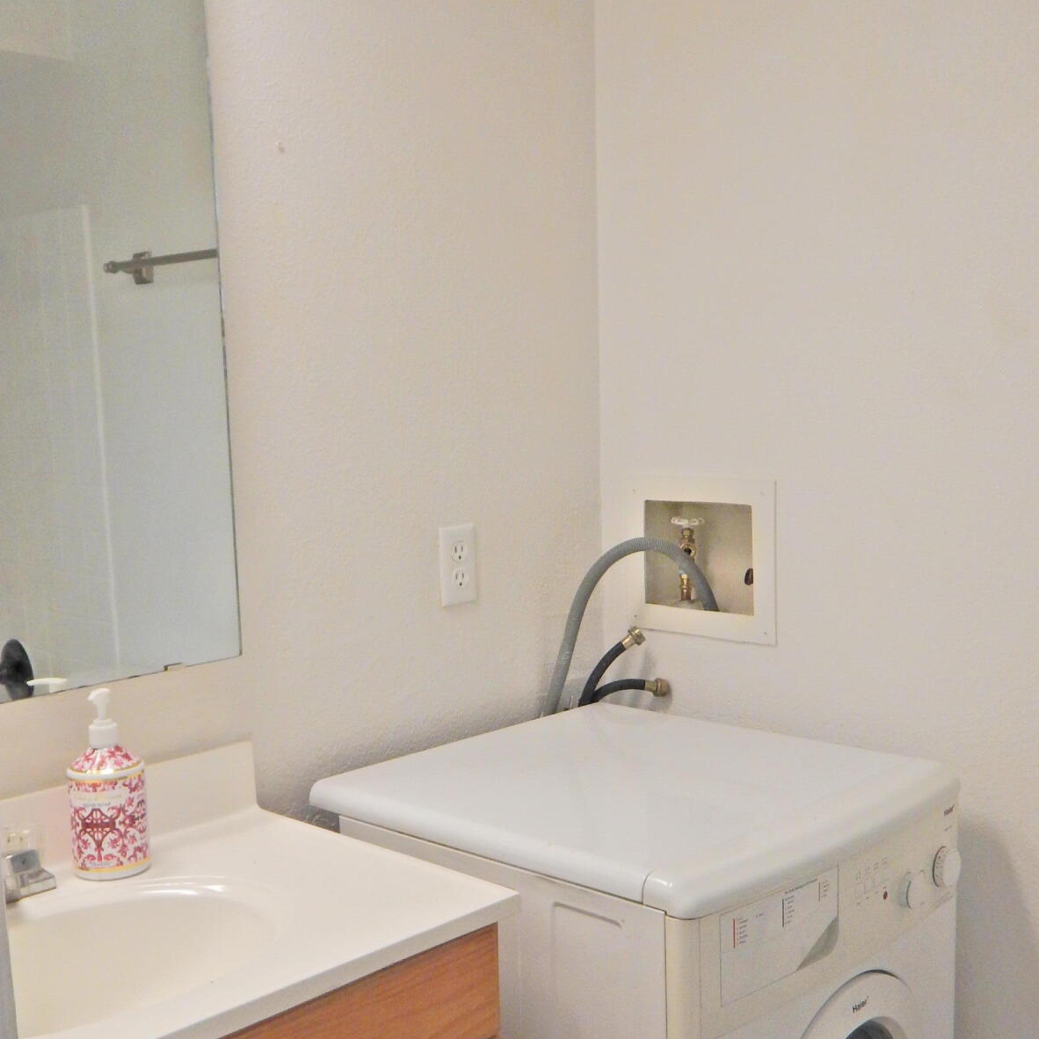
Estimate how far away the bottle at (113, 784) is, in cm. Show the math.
Edges: (100, 688), (112, 879)
Real span ≈ 21.3 cm
Apparent span = √((112 - 100)² + (879 - 688)²) = 191 px
Focal length ≈ 1420 px
Depth = focal length · real span / apparent span = 1420 · 21.3 / 191 = 158.4 cm
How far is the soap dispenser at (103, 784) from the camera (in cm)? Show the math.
Edges: (102, 688), (111, 879)
Real span ≈ 21.4 cm
Apparent span = √((111 - 102)² + (879 - 688)²) = 191 px
Depth = focal length · real span / apparent span = 1420 · 21.4 / 191 = 159.1 cm
